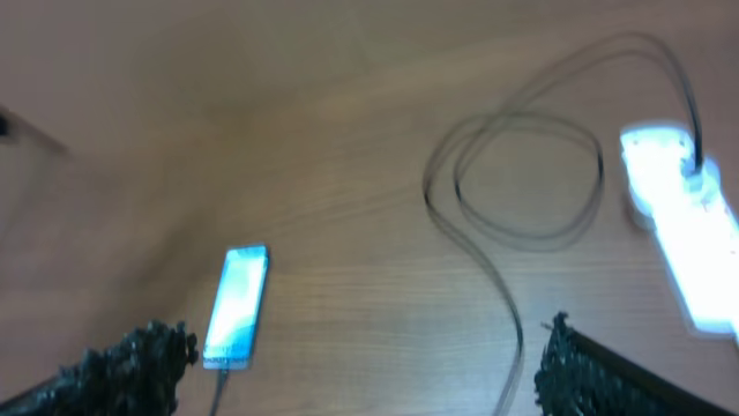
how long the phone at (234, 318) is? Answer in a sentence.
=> It's about 0.171m long.
